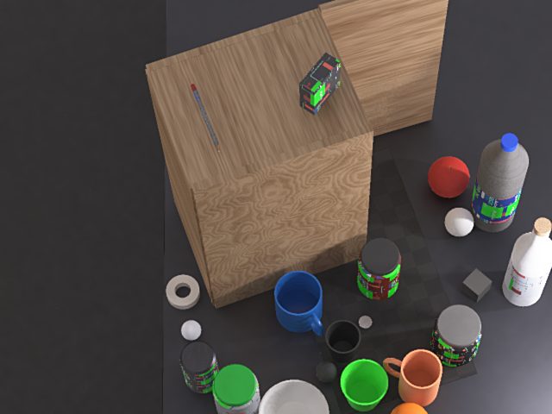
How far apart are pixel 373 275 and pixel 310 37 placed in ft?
1.661

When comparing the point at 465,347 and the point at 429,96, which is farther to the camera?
the point at 429,96

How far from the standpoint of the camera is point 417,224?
2907mm

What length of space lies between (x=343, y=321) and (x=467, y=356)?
0.787 ft

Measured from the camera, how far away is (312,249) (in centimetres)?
275.5

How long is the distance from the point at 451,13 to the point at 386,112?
33.7cm

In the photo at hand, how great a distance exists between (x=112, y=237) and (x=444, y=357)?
1.260 metres

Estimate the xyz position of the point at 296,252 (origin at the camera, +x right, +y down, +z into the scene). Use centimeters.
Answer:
(3.8, 8.5, 273.8)

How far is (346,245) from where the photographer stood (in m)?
2.796

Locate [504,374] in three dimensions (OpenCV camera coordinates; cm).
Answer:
(43.5, 31.8, 277.5)

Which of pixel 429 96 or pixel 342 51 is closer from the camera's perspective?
pixel 342 51

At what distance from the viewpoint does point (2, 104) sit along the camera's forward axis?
3.920m

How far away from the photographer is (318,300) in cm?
283.7

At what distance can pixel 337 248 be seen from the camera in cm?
279.6

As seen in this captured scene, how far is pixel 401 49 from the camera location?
2701mm

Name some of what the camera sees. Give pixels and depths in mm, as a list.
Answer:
- ball (459, 222): 2850 mm
- mug (299, 302): 2841 mm

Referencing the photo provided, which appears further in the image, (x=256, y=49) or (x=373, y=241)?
(x=373, y=241)

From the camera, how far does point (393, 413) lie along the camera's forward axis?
2.692 m
